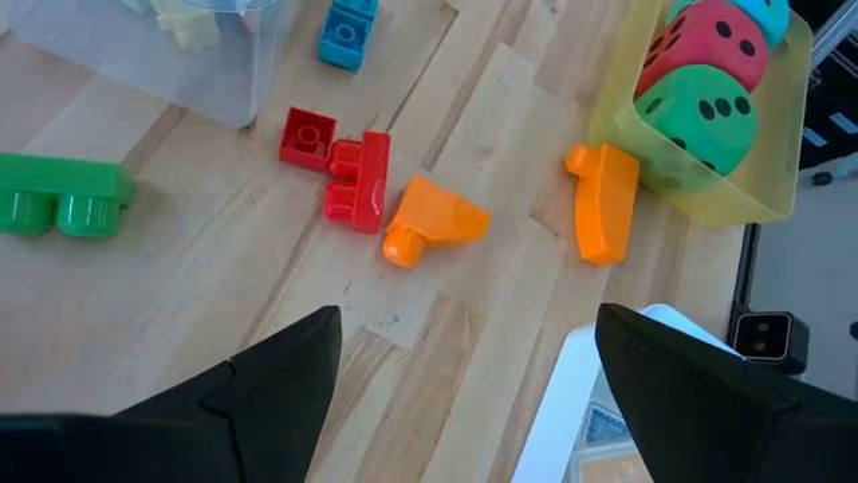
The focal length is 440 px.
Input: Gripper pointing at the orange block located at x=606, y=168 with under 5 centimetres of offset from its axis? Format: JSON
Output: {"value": false}
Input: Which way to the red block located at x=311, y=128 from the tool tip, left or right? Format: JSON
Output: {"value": "left"}
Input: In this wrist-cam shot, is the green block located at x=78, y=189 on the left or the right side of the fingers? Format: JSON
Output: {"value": "left"}
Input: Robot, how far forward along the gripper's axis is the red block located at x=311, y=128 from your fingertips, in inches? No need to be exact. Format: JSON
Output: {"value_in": 8}
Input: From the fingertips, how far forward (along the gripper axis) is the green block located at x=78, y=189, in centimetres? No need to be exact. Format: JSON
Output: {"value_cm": 13}
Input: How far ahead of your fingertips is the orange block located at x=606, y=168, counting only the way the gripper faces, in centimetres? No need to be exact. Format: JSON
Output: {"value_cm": 26}
